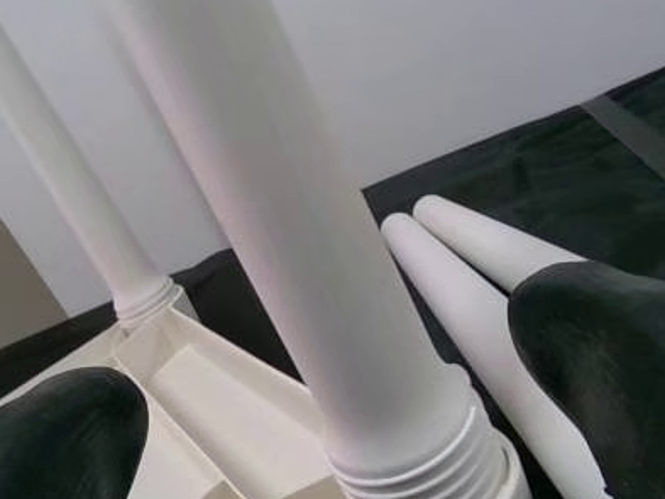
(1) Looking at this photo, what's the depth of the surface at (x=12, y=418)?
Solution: 7.5cm or so.
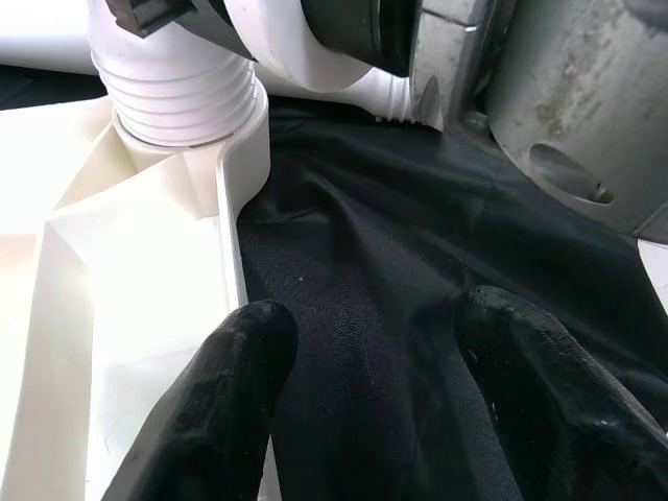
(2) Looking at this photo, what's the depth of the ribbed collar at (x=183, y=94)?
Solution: 13.0cm or so.
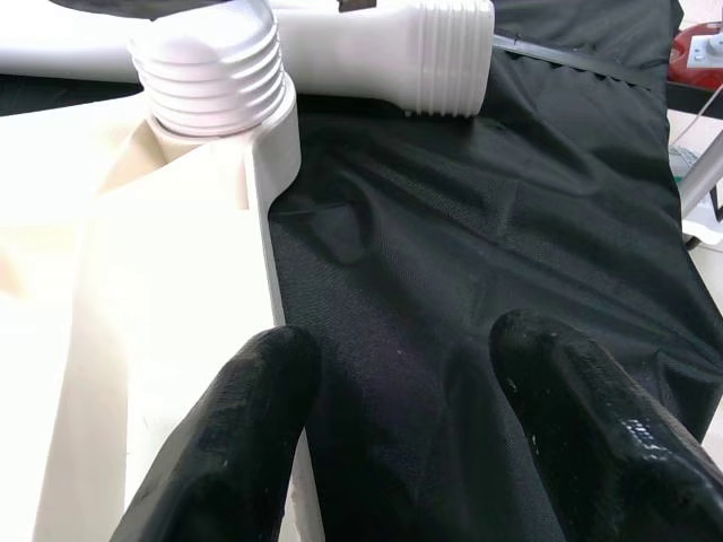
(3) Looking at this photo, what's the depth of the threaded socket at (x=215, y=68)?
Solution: 12.0cm or so.
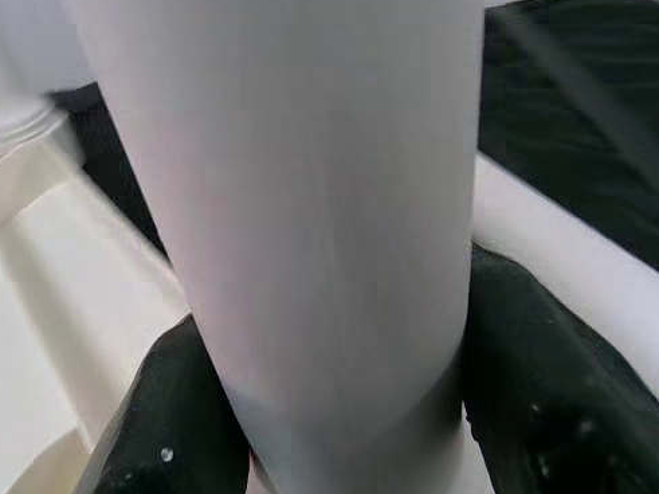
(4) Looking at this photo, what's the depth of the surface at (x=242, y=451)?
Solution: 7.3cm or so.
